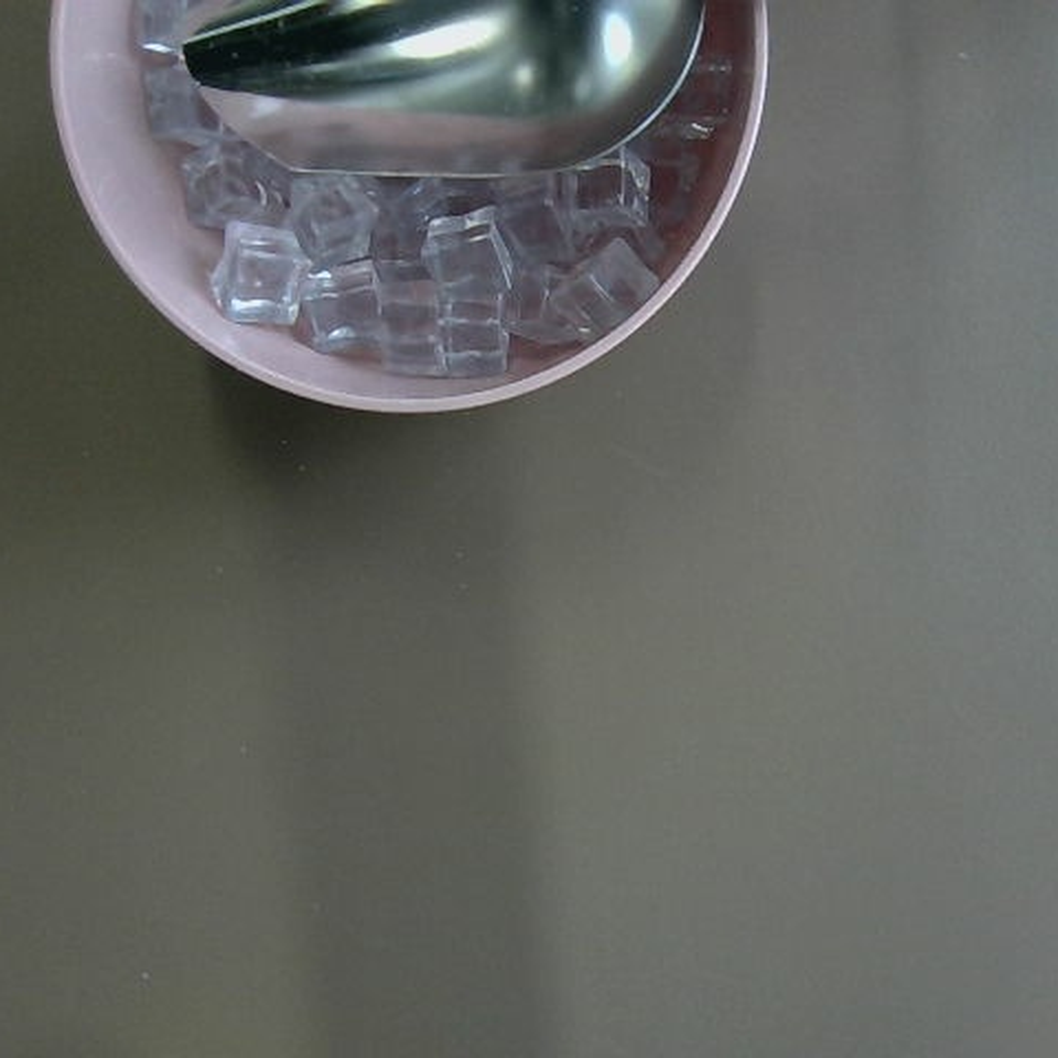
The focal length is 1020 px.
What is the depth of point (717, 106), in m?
0.313
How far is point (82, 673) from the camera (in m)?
0.388
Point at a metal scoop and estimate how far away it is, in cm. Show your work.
Location: (349, 87)
Edges: (203, 88), (675, 88)
Span in pixels = 675 − 203 = 472 px
Real span ≈ 13.9 cm
Depth = focal length × real span / span in pixels = 1020 × 13.9 / 472 = 30.0 cm
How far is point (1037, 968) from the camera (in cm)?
38.7
